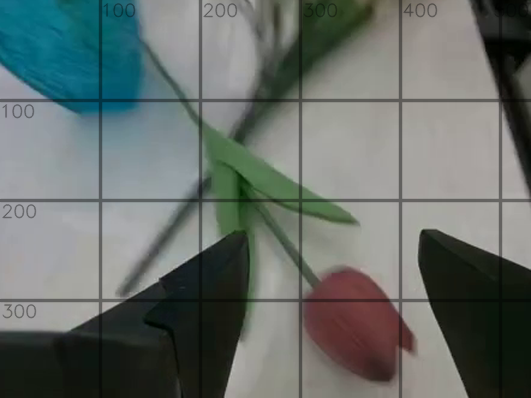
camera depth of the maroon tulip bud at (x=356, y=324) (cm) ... 14.3
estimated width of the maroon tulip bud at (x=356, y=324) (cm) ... 4.1
